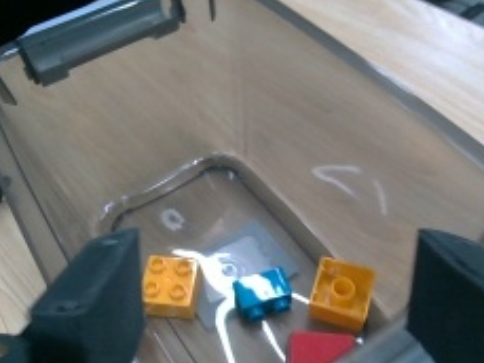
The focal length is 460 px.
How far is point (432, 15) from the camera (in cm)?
44.9
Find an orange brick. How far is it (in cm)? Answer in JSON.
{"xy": [170, 285], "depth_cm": 27.1}
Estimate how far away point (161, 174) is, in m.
0.352
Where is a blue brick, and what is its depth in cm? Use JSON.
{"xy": [263, 292], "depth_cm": 27.1}
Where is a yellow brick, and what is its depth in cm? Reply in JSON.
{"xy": [341, 292], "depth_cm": 26.5}
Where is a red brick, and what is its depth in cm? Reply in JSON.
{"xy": [318, 351], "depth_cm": 23.2}
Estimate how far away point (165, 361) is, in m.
0.269
